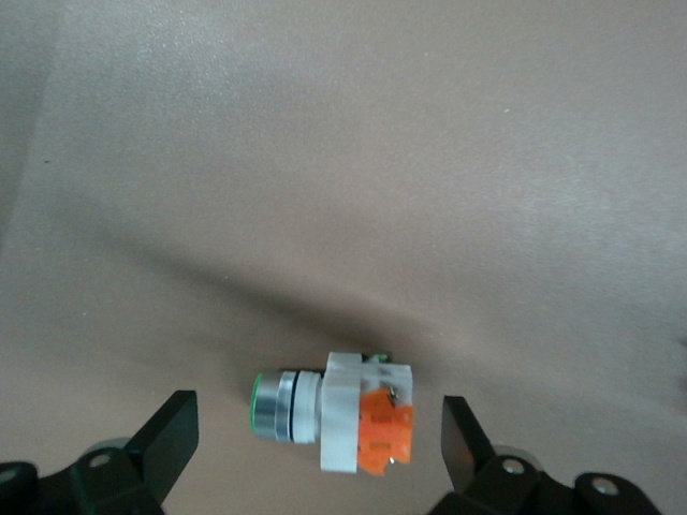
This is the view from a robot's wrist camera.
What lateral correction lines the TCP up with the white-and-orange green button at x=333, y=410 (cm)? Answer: right by 0.5
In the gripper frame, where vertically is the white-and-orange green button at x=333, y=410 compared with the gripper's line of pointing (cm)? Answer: up by 0.8
